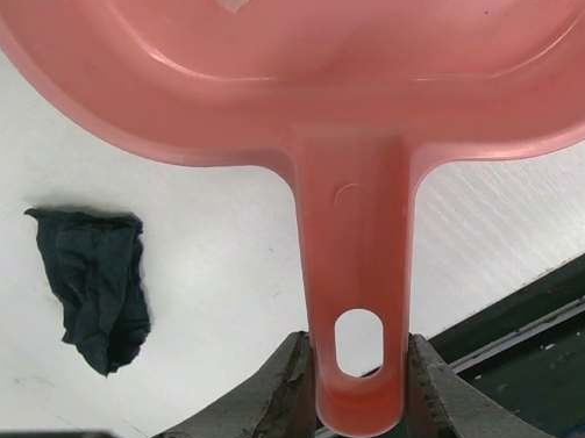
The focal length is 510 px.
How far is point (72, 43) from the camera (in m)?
0.109
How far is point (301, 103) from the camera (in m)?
0.122
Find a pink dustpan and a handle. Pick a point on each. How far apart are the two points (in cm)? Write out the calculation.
Pink dustpan: at (345, 91), depth ≈ 12.6 cm
Handle: at (352, 184), depth ≈ 11.6 cm
Gap in the image plane ≈ 2.5 cm
Depth gap = 12.6 - 11.6 = 1.0 cm
Distance = sqrt(gap in the image plane^2 + depth gap^2) = sqrt(2.5^2 + 1.0^2) = 2.7 cm
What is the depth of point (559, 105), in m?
0.114
